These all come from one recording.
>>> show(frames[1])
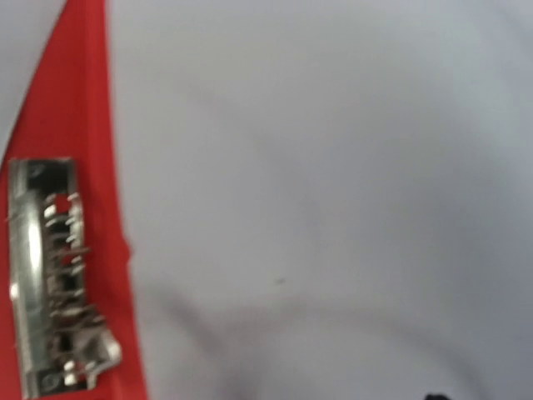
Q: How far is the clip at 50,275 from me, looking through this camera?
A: About 0.153 m.
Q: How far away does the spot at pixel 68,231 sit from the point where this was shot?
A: About 0.165 m.
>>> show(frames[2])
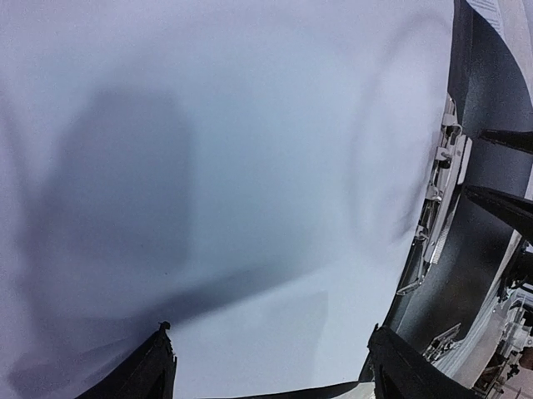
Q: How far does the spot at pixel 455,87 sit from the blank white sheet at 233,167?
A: About 0.151 m.
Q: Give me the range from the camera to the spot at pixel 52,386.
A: About 0.074 m.
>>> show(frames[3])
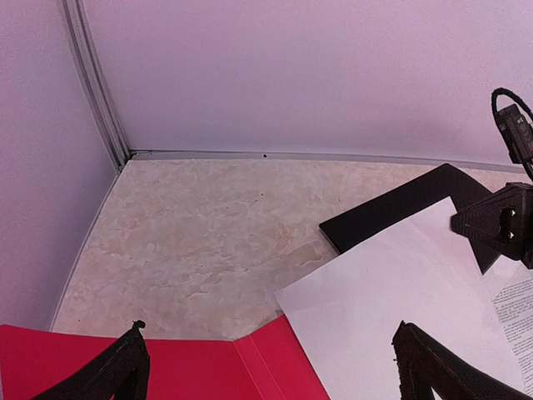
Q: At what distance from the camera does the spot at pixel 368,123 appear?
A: About 0.493 m.
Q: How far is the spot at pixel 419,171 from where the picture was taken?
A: About 0.483 m.
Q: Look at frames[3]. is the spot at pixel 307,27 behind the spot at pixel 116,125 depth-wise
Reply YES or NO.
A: NO.
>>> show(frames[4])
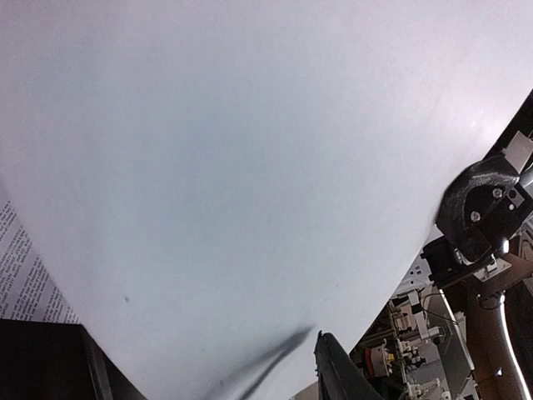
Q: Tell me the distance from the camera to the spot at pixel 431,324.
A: About 0.803 m.
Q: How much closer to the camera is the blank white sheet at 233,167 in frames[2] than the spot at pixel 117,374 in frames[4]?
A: 0.143 m.
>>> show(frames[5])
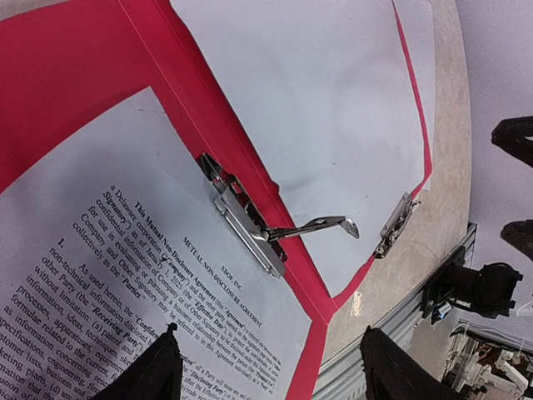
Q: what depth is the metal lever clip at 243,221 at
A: About 0.171 m.
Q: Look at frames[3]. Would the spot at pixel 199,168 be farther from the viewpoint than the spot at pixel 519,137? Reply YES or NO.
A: YES.
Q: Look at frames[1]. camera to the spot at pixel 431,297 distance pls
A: About 0.172 m.
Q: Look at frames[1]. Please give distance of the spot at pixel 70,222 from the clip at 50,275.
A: About 0.024 m.
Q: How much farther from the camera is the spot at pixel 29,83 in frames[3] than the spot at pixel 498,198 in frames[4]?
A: 0.151 m.
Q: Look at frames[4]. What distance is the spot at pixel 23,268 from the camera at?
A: About 0.202 m.
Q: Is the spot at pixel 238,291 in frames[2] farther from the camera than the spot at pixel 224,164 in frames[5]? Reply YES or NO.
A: NO.
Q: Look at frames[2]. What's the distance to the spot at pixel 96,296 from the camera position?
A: About 0.079 m.
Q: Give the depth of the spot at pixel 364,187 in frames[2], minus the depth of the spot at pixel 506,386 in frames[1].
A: -0.039 m.
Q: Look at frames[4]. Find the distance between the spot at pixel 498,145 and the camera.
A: About 0.160 m.
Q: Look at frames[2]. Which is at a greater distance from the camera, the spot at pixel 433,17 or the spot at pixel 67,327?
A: The spot at pixel 433,17.
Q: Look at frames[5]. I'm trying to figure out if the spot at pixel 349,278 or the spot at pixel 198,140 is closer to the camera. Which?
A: The spot at pixel 198,140.
